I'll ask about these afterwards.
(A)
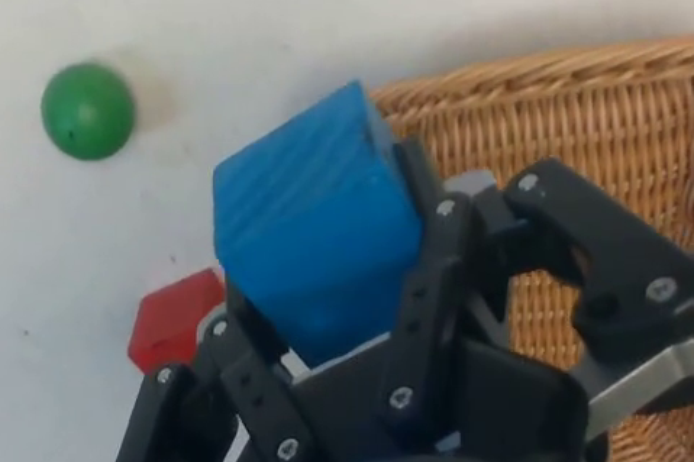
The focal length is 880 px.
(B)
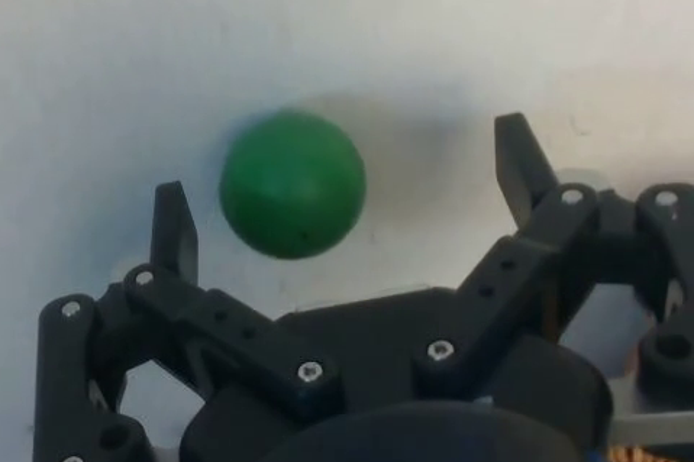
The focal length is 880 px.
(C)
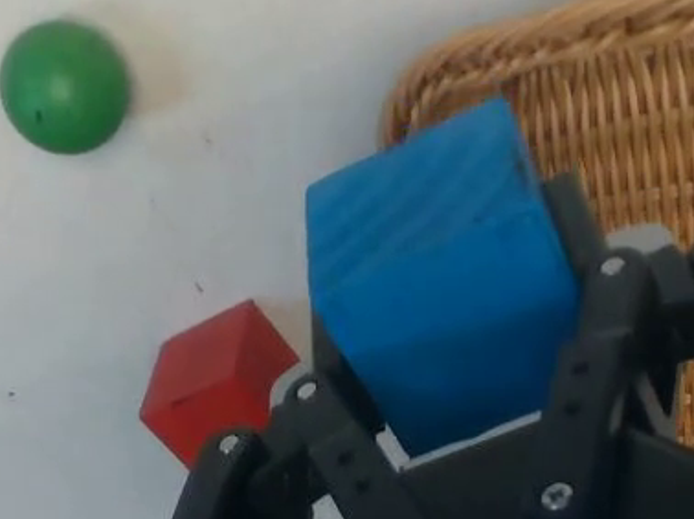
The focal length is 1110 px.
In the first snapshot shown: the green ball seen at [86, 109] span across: 43 mm
